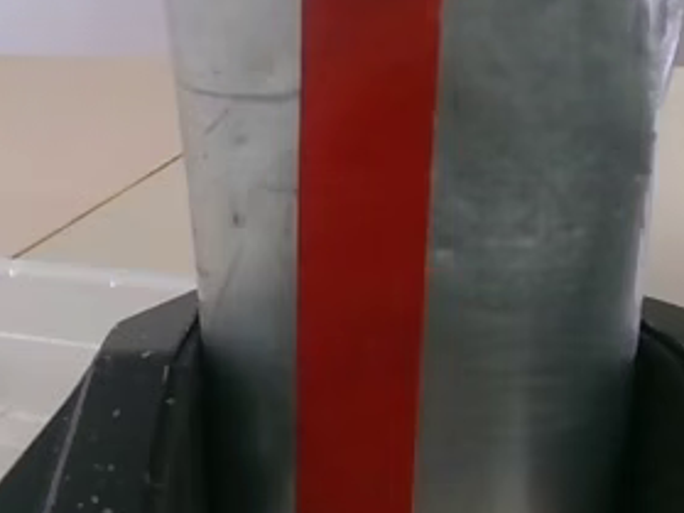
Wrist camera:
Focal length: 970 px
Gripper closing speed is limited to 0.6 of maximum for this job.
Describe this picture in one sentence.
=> A scuffed silvery-grey object with a red vertical stripe fills the middle of the view between dark gripper fingers, with a beige surface behind it.
Using depth, how far is the spot at pixel (295, 30) from the point located at (408, 295)? Measure in cm. Roughly is fine. Format: JSON
=> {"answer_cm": 2}
Which object has the greater depth, the spot at pixel (295, 30) or the spot at pixel (6, 398)? Format: JSON
=> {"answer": "spot at pixel (6, 398)"}
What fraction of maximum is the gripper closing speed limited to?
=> The gripper closing speed is limited to 0.6 of maximum.
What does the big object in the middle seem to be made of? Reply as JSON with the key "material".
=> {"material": "metal"}
what depth is the point located at (408, 295) at
Measure in cm. Roughly is fine. Format: JSON
=> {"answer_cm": 7}
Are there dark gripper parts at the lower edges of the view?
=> Yes, on both sides.
